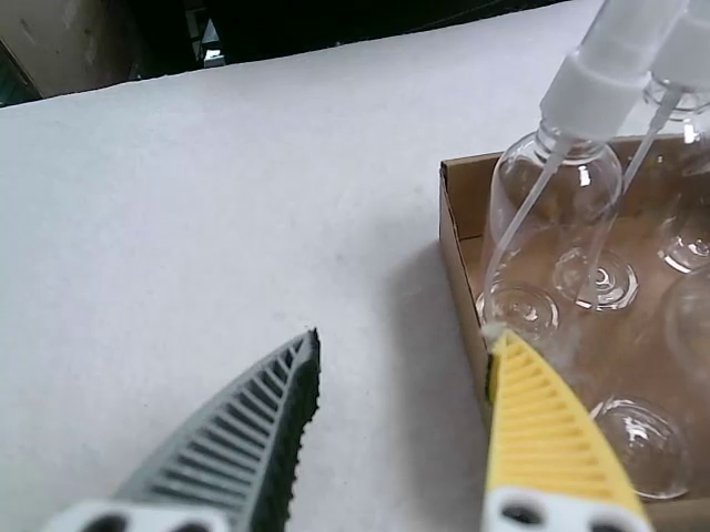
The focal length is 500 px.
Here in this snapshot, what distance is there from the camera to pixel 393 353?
0.227 metres

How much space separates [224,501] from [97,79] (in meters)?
1.315

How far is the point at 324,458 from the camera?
0.199m

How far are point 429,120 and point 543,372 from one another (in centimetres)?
25.6

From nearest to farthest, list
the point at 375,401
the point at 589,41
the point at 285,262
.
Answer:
the point at 589,41
the point at 375,401
the point at 285,262

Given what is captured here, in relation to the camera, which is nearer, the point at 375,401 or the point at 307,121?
the point at 375,401

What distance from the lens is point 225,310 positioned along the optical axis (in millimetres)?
251

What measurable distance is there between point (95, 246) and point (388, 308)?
0.175 metres

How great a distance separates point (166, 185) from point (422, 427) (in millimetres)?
220

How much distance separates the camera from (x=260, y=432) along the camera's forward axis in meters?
0.093

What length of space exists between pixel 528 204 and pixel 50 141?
347 millimetres

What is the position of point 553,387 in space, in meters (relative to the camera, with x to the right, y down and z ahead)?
(0.042, 0.026, 0.108)

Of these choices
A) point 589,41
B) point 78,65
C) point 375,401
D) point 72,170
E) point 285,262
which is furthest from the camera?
point 78,65

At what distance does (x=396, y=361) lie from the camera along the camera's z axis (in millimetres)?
224

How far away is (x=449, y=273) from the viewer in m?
0.242

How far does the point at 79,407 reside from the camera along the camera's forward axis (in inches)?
8.83

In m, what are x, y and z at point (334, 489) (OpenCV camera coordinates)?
(-0.008, 0.085, 0.192)

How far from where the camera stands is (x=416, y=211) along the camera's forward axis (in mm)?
283

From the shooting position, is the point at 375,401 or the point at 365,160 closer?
the point at 375,401

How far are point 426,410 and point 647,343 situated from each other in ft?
0.329

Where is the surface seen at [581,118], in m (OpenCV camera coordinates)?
(0.069, -0.046, 0.153)

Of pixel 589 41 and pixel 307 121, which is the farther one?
pixel 307 121

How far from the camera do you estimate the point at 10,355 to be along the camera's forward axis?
24.6 centimetres
